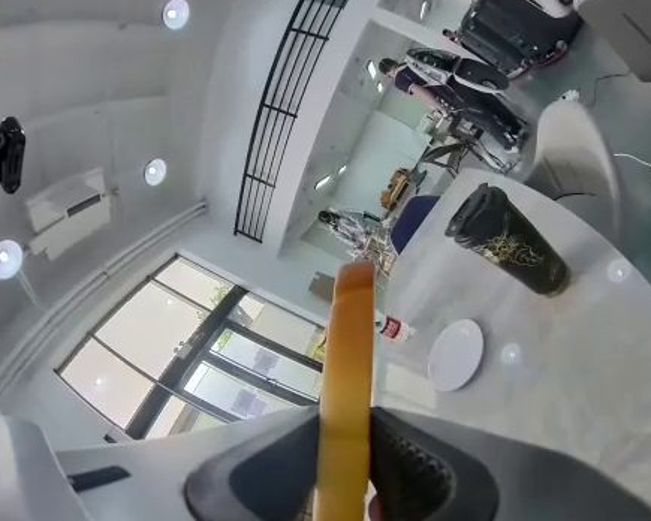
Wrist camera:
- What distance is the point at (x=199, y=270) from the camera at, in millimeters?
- Its depth is about 4861mm.
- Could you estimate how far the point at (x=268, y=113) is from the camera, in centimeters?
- Its depth is about 413.8cm.
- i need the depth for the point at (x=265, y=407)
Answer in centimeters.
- Depth: 318.1cm.
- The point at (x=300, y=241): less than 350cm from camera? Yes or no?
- No.
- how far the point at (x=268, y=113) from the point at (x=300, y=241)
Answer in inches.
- ~125.5in
